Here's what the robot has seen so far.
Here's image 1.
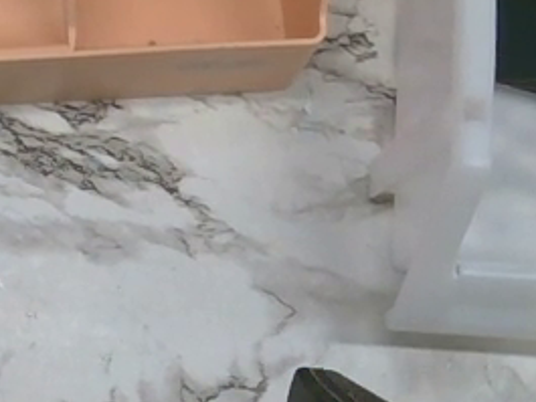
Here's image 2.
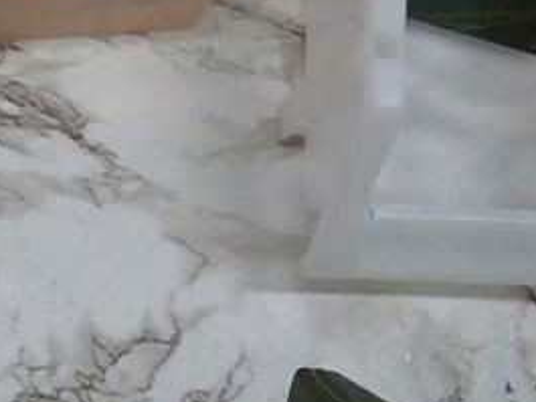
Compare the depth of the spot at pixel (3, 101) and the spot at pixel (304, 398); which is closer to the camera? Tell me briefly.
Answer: The spot at pixel (304, 398) is closer to the camera.
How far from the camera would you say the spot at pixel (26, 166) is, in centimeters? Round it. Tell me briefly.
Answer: 29cm or so.
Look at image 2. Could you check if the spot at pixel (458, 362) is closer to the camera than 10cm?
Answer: nope
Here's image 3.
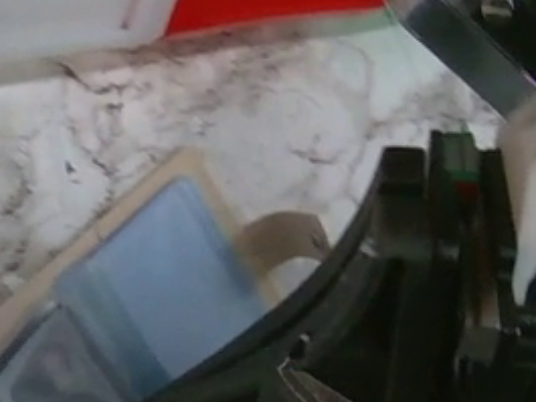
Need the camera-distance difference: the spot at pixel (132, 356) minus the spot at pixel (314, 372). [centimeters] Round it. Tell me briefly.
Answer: The gap is 7cm.
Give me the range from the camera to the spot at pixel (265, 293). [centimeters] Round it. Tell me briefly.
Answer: 35cm from the camera.
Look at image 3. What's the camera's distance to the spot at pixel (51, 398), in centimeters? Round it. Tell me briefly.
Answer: The camera is 25cm from the spot at pixel (51, 398).
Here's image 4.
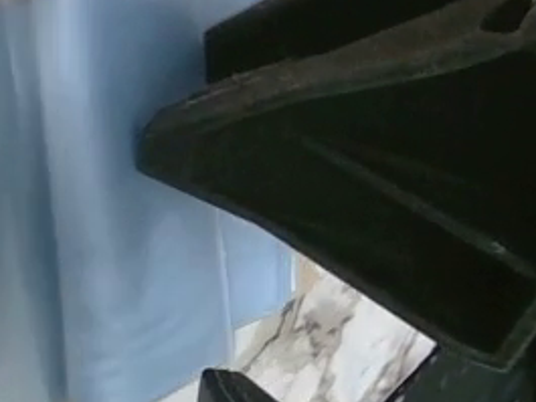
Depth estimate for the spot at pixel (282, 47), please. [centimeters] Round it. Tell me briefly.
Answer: 19cm, roughly.
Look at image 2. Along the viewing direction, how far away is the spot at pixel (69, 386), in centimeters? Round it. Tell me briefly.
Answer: 28cm.
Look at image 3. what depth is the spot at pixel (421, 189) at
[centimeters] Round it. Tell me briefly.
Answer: The camera is 22cm from the spot at pixel (421, 189).
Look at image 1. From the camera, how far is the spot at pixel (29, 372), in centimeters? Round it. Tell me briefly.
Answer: It's roughly 29cm from the lens.
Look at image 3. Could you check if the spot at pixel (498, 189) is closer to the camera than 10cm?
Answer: nope
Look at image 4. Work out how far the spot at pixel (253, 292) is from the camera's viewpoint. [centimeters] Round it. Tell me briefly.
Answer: About 23cm.
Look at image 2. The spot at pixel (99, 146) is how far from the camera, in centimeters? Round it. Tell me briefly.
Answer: Depth: 30cm.
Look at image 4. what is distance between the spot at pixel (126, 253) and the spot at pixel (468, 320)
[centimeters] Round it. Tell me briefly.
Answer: That's roughly 7cm.
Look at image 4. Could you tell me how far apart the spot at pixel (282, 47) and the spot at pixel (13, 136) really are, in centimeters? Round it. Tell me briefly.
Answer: Just about 6cm.
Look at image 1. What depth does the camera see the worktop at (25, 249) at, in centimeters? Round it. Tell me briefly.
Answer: Its depth is about 30cm.
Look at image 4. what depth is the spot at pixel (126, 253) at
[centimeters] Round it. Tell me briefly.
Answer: The camera is 19cm from the spot at pixel (126, 253).
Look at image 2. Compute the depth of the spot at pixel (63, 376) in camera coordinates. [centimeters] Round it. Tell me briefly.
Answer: The depth is 28cm.
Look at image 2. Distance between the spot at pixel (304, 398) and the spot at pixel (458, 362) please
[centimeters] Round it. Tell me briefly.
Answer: ~19cm
